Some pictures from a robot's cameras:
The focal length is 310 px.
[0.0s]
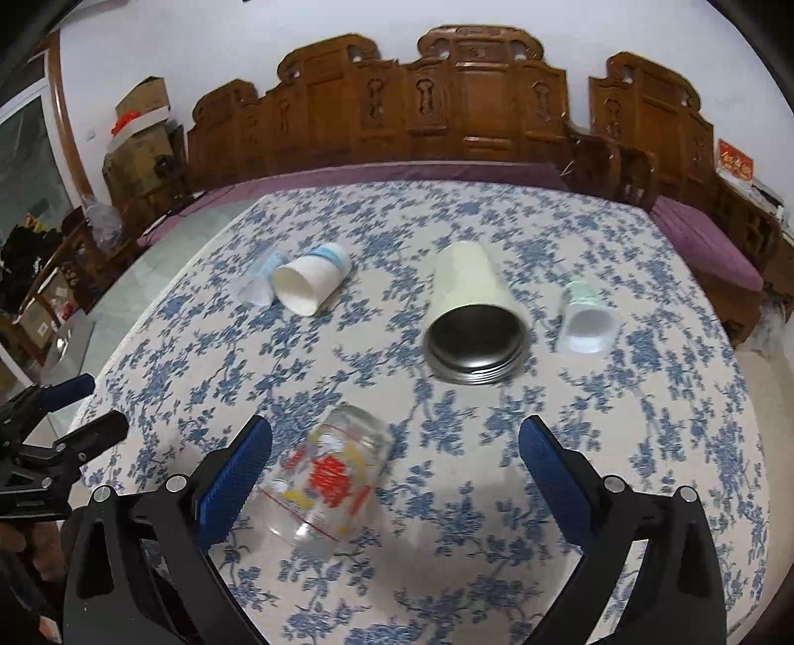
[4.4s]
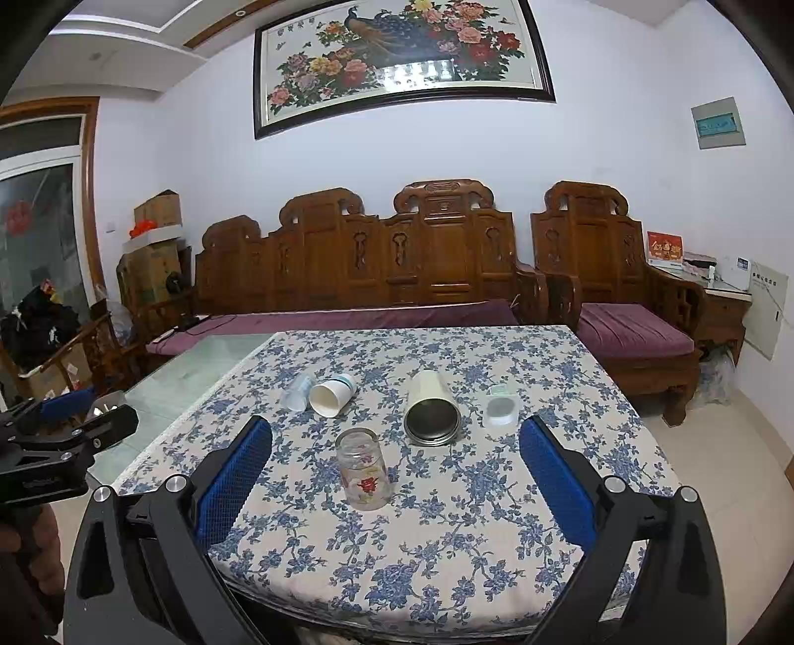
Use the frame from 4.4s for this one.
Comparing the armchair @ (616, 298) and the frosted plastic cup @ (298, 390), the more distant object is the armchair.
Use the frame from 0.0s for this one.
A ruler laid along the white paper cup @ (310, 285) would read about 10 cm.
